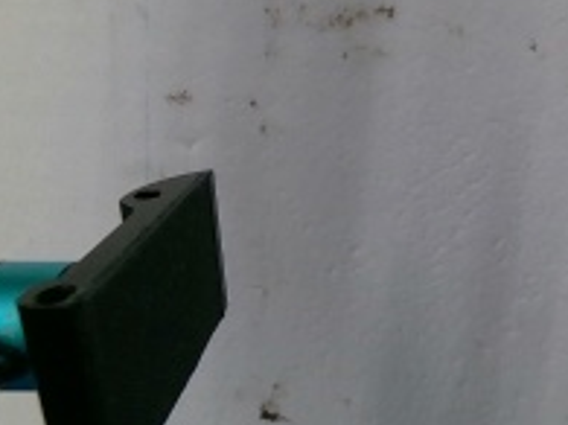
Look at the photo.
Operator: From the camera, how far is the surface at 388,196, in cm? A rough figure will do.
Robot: 19 cm
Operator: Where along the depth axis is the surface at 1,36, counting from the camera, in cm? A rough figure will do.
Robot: 22 cm
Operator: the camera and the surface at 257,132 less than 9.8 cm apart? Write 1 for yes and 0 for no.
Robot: 0
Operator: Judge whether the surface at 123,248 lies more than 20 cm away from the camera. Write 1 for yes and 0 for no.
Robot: 0
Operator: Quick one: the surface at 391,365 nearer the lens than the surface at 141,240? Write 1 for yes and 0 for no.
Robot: 0
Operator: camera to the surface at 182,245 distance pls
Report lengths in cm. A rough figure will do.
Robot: 10 cm
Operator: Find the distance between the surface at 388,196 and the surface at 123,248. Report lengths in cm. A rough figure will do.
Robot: 12 cm
